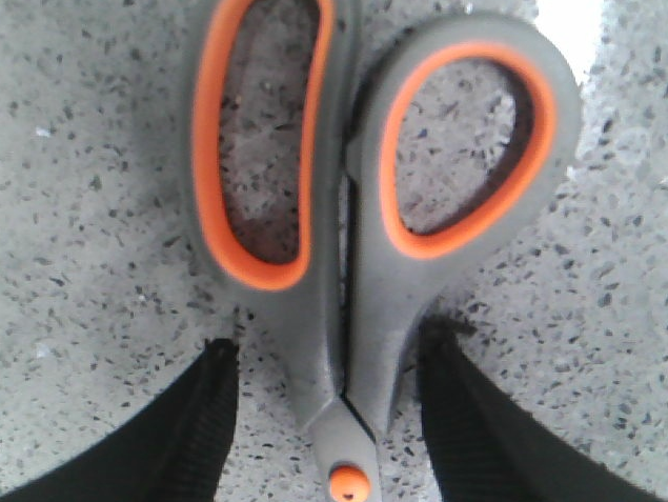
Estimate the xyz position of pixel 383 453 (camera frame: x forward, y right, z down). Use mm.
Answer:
(137, 13, 52)

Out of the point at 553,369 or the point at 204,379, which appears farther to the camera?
the point at 553,369

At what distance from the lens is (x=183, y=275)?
0.128 meters

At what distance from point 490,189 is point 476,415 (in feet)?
0.160

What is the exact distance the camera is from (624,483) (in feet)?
0.227

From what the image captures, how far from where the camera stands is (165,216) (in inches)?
4.87

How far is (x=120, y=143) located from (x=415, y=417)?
0.318 ft

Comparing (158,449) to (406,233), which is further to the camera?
(406,233)

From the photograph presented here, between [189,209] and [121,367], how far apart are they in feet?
0.171

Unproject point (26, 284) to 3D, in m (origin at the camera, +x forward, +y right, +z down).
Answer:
(0.134, -0.078, 0.008)

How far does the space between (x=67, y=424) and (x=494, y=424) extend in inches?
4.67

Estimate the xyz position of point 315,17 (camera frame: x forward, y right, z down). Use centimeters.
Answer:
(10.6, -0.4, -4.8)

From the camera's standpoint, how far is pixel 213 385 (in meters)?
0.092

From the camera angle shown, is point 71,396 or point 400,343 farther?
point 71,396

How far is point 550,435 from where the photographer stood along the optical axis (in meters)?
0.081

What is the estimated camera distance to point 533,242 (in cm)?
11.5

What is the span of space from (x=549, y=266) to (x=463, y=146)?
0.108 ft

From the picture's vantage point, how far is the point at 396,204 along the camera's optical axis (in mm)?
107

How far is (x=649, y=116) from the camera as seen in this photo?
10.4 centimetres

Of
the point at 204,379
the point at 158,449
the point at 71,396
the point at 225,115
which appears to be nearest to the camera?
the point at 158,449

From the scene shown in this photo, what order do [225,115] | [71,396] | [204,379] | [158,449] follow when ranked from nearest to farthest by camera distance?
1. [158,449]
2. [204,379]
3. [225,115]
4. [71,396]

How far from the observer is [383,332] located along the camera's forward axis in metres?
0.114

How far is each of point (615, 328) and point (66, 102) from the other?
13.4 cm
